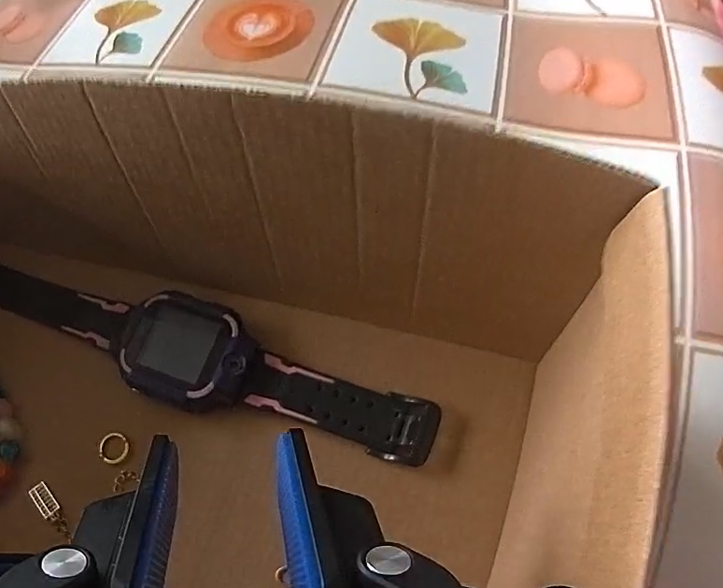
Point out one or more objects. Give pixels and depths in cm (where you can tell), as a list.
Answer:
- purple-and-black watch [183, 353]: 20.6 cm
- open cardboard box [261, 186]: 16.3 cm
- gold ring [113, 446]

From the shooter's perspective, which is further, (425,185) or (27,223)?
(27,223)

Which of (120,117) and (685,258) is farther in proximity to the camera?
(685,258)

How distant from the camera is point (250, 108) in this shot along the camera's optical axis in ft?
0.451

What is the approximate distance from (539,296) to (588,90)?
6.40 inches

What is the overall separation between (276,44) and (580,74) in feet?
0.564

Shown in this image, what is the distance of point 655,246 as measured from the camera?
112 mm

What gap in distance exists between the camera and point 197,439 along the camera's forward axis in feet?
0.671

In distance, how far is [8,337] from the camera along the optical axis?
0.224m

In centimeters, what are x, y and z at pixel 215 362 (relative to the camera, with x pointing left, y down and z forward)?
(5.3, 2.5, 20.4)

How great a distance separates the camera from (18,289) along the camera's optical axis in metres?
0.231

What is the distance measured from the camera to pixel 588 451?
12.5 centimetres

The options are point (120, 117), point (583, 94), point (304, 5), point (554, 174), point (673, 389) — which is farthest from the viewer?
point (304, 5)

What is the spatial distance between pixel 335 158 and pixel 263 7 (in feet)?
0.783

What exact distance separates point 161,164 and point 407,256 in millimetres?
81

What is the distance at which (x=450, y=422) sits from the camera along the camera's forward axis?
20.8 centimetres

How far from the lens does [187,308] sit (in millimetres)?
214

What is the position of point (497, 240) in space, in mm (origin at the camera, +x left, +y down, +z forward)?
(-38, -15, 157)
